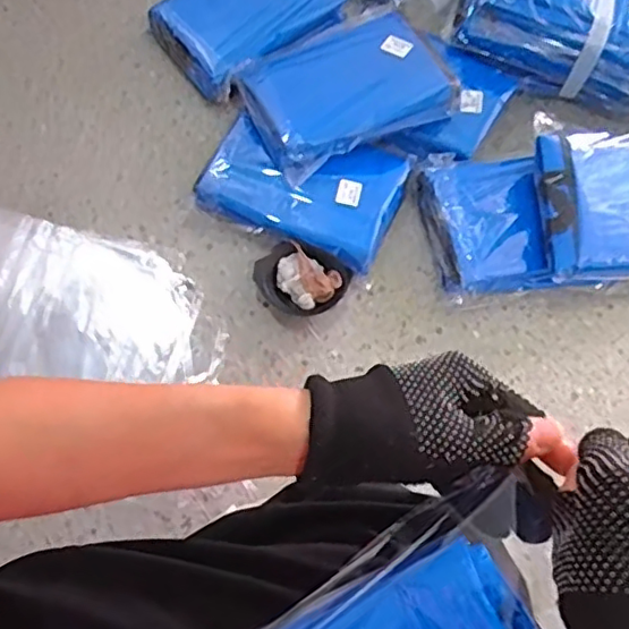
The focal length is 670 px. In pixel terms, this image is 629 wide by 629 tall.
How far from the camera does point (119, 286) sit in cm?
91.6

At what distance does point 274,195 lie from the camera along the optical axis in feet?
3.056

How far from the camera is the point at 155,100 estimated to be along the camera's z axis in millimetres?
1036

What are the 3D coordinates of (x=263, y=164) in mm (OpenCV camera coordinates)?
(-73, -212, 945)

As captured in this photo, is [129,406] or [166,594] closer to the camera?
[129,406]

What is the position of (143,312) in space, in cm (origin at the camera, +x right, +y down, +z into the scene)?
(-23.5, -0.3, 90.8)

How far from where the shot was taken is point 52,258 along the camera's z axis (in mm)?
920

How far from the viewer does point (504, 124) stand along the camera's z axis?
110.6 cm

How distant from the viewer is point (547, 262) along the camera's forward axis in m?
0.952

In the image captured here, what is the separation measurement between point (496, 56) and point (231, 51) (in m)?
0.411

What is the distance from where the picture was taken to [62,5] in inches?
43.07

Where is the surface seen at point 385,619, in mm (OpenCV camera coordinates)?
(31, 136, 307)

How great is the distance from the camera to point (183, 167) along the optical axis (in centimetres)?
99.4

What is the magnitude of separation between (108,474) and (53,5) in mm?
1031

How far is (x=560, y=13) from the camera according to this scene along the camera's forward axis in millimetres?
966

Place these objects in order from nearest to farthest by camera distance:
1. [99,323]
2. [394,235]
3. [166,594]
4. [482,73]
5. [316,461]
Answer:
[316,461] → [166,594] → [99,323] → [394,235] → [482,73]

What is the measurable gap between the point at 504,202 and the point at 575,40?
26.3cm

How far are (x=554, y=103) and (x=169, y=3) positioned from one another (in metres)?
0.641

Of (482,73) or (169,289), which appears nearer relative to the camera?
(169,289)

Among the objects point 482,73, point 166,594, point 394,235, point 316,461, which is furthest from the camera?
point 482,73

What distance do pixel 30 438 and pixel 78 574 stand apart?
168mm

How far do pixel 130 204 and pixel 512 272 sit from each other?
55.0 centimetres

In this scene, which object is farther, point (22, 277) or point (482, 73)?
point (482, 73)
